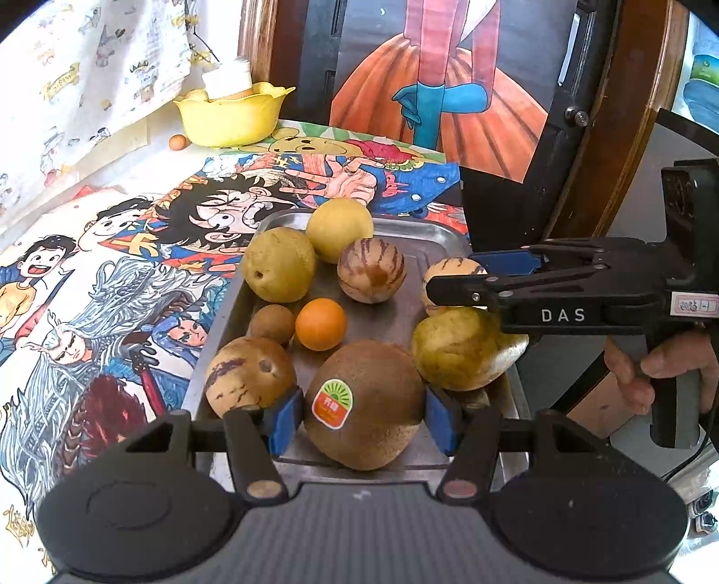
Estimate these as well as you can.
How far away from the viewer does the point at [148, 354] sit (millimetres)? Number only. Answer: 185
What's the depth of the point at [593, 126] in this frame (millimetres)? Number only. Answer: 681
Could you estimate how far the point at [336, 413] is from the camera (millimetres)? Number only. Answer: 130
Tell me how far into the scene the point at [241, 229] sits, measured from the camera. Report lengths in millimetres. Number only. Answer: 321
Estimate the distance from the camera to the point at [544, 288]. Report lengths in millimetres. Number only. Answer: 143
How far back from the lens is the point at [543, 455] (millimetres)? Number only. Answer: 66
